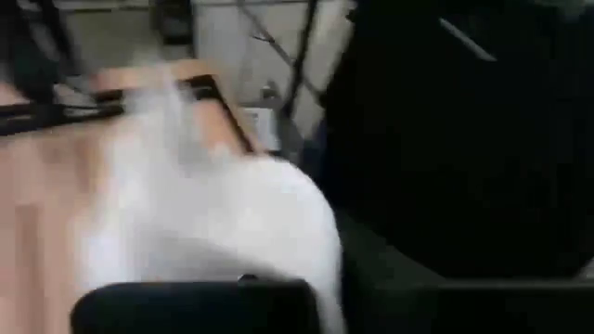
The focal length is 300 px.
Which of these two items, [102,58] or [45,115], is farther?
[102,58]

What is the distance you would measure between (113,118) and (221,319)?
2.570ft

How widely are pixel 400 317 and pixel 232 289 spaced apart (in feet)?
0.096

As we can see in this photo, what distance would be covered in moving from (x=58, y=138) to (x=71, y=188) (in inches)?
5.55

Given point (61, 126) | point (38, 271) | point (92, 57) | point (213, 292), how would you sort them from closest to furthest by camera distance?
point (213, 292), point (38, 271), point (61, 126), point (92, 57)

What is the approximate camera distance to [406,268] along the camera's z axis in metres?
0.062

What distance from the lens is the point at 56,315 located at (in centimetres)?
43.3

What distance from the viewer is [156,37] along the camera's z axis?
7.059 ft

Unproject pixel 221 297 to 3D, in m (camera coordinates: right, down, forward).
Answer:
(-0.008, 0.015, 0.034)

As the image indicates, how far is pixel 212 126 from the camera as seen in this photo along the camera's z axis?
734 millimetres

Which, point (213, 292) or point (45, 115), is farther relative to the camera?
point (45, 115)

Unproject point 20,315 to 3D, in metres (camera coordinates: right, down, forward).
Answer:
(-0.389, 0.213, 0.424)

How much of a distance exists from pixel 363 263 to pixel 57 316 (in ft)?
1.808

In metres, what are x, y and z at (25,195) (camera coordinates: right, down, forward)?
(-0.486, 0.052, 0.537)

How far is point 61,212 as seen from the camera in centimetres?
53.2

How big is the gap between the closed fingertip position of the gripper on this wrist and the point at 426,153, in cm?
30.4

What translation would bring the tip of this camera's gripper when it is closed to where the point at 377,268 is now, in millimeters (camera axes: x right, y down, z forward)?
(7, 3, -47)

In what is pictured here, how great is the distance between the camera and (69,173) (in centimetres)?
58.2

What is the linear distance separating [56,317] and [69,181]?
9.94 inches

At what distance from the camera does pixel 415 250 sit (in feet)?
1.335

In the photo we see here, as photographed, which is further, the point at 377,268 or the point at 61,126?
the point at 61,126

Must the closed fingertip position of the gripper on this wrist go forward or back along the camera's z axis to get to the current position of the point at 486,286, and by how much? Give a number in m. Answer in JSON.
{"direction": "back", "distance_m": 0.073}

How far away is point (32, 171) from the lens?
0.569 metres

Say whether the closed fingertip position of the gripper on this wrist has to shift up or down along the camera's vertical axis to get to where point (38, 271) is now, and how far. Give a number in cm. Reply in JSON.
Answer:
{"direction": "down", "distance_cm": 14.6}

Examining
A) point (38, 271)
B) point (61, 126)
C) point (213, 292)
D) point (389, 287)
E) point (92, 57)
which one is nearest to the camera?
point (213, 292)

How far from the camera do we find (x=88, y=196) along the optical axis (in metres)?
0.560

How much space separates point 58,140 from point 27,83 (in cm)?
12.0
